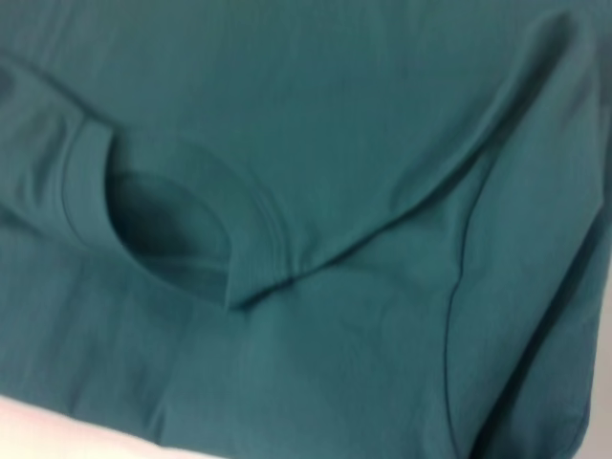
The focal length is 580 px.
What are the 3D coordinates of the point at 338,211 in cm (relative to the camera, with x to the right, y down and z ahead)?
(1.2, -0.9, 27.9)

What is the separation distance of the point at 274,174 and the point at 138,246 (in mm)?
82

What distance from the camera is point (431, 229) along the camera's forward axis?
26.9 cm

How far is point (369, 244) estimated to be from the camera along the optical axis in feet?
0.902

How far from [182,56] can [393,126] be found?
134 mm

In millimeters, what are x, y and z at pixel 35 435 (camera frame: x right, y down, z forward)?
(-140, 103, 296)

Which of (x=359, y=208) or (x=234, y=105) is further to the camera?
(x=234, y=105)

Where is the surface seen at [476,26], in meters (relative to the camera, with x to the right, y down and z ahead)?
(0.081, -0.101, 0.287)

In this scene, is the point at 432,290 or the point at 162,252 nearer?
the point at 432,290

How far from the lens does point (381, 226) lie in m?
0.273

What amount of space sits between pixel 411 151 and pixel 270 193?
7.2 centimetres

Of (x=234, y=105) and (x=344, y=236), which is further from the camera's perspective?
(x=234, y=105)

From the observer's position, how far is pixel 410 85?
0.291 meters

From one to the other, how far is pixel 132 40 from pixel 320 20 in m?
0.117

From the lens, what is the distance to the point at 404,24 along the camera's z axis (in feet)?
0.983

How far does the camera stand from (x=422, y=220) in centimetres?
27.1

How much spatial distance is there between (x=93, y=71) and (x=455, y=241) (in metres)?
0.237

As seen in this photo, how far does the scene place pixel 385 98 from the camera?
11.50 inches

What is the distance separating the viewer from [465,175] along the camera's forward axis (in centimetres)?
27.2

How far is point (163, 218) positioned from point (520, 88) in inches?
7.36

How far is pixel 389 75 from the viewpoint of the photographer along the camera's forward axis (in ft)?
0.973
